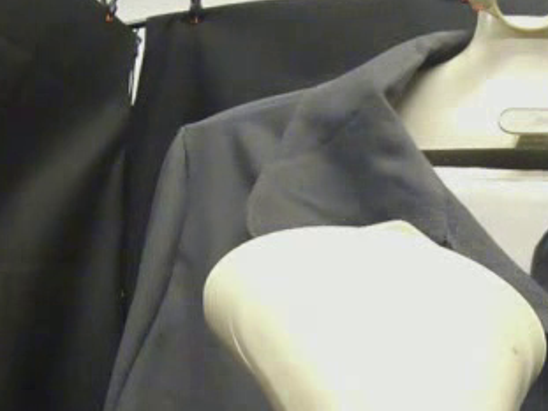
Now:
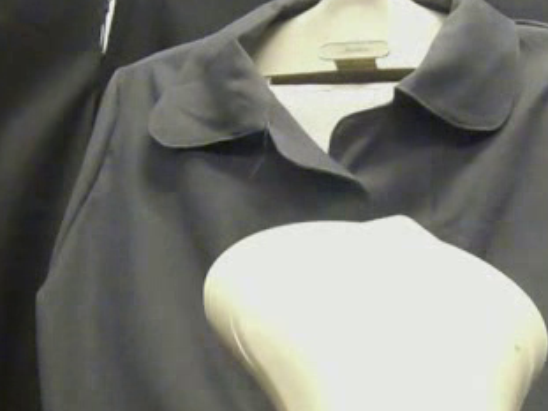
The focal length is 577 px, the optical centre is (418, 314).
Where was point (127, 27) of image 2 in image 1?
[159, 75]
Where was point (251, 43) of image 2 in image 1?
[396, 100]
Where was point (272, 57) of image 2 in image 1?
[417, 123]
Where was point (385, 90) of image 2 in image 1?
out of view
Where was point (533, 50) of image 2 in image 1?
out of view
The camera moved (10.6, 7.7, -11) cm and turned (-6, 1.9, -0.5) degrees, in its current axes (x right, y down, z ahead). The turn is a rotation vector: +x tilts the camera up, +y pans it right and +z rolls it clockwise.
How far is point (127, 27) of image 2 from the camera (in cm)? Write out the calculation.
Same point in image 1: (159, 75)
Lens distortion: too large to triangulate
Depth ≈ 113.2 cm
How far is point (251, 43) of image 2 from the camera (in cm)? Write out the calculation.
Same point in image 1: (396, 100)
Lens distortion: too large to triangulate
Depth ≈ 38.0 cm
